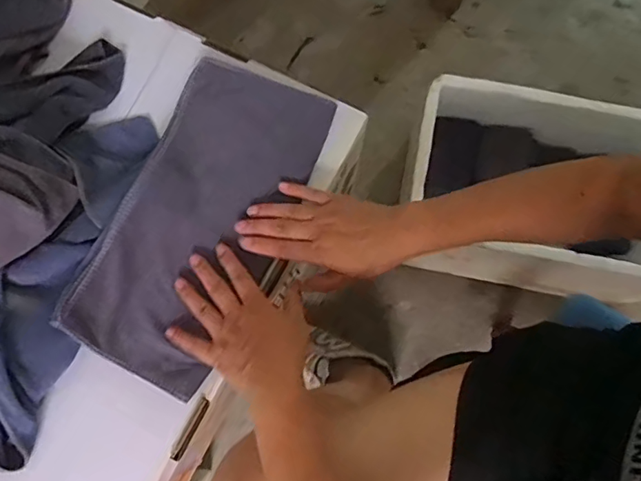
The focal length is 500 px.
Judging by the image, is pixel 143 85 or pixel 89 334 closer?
pixel 89 334

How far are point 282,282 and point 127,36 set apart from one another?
346 millimetres

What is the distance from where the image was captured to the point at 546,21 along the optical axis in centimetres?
105.3

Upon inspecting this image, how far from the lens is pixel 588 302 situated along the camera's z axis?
2.084 feet

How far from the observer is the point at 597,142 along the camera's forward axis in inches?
32.21

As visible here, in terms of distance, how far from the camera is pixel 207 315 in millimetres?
487

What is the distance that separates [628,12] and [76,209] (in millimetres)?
1116

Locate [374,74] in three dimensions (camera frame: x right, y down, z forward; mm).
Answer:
(109, -335, 1015)

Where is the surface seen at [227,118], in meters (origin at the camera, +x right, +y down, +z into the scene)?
(-0.102, -0.134, 0.556)

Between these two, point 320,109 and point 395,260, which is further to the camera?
point 320,109

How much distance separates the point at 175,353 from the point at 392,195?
625mm

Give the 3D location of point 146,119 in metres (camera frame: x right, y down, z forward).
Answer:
(-0.197, -0.137, 0.571)

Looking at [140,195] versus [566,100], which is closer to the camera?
[140,195]

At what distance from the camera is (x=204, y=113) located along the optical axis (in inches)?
21.84

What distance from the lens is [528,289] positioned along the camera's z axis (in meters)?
0.865

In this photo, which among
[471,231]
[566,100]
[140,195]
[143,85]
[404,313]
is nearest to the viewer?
[471,231]

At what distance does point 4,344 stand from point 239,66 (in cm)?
37.1

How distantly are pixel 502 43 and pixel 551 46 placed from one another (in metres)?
0.105

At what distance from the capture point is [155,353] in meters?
0.495

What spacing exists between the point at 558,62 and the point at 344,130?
71.0cm

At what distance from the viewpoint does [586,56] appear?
40.87 inches

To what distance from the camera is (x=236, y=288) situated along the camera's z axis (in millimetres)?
491

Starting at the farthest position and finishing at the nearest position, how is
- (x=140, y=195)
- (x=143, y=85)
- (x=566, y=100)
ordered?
(x=566, y=100) > (x=143, y=85) > (x=140, y=195)
